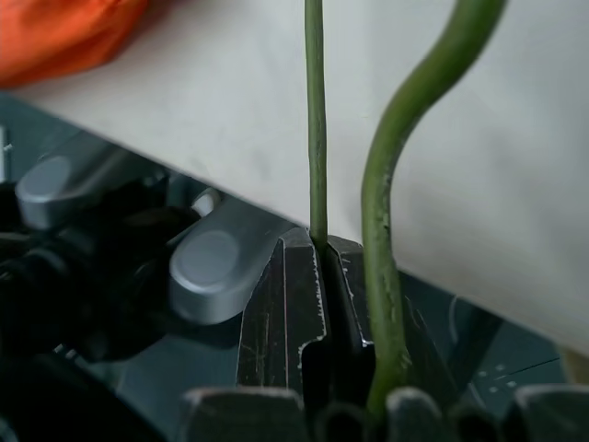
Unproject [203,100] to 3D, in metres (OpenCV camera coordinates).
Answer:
(-0.037, -0.052, 0.158)

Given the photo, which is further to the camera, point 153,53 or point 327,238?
point 153,53

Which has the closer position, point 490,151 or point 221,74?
point 490,151

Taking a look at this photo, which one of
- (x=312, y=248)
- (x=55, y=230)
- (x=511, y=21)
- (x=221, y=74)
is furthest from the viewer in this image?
(x=55, y=230)

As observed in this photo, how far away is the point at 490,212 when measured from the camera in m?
0.115

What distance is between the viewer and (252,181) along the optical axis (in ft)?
0.504

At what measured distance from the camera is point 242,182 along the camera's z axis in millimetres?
156

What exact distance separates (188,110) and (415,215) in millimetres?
107

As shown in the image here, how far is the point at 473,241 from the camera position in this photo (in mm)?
118

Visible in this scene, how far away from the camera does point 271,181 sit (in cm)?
14.9

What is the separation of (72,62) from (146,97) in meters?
0.046

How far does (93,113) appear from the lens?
184 millimetres

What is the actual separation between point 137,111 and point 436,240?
0.145m

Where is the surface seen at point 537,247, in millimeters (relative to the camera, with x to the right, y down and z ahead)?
(76, 8, 111)

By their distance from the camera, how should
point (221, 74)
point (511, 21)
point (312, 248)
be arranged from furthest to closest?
point (221, 74) > point (511, 21) > point (312, 248)

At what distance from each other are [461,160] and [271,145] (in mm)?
71

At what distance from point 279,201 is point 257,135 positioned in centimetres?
2.8

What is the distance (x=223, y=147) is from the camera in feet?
0.516

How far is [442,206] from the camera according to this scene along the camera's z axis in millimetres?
120

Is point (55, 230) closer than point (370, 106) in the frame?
No

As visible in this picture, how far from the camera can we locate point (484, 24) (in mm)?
57

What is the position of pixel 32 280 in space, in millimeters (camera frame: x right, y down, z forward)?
(-201, 47, 281)

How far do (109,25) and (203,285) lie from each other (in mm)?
193
